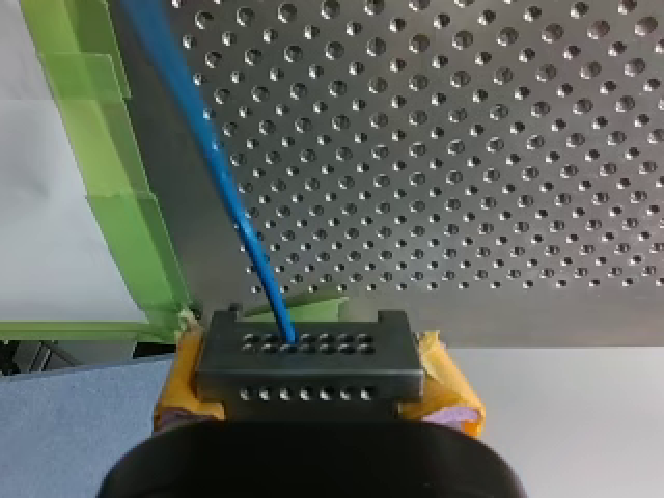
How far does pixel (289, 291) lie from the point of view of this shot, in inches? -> about 17.0in
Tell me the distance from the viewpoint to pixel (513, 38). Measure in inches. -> about 11.8in
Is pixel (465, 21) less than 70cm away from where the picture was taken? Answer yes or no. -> yes
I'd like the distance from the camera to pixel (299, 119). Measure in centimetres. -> about 33.5cm
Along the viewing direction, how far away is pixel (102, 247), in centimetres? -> about 41.3cm
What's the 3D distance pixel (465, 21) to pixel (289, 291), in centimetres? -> about 21.2cm
